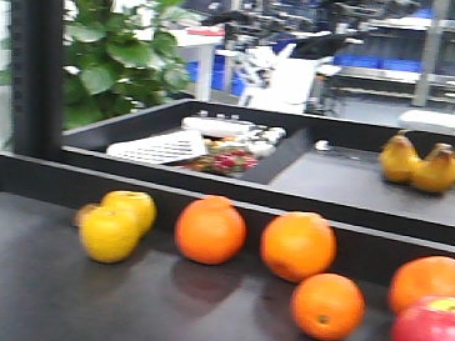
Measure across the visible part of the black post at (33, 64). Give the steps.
Real size ≈ 8.8 cm
Edges: (13, 64), (63, 64)
Apparent size = 63 - 13 = 50 px
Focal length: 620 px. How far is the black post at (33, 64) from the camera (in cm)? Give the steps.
Distance from the camera = focal length × real size / apparent size = 620 × 8.8 / 50 = 109.1 cm
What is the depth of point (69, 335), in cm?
68.7
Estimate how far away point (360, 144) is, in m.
1.62
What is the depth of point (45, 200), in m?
1.11
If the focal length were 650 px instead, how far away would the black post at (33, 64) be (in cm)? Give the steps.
Distance from the camera = focal length × real size / apparent size = 650 × 8.8 / 50 = 114.4 cm
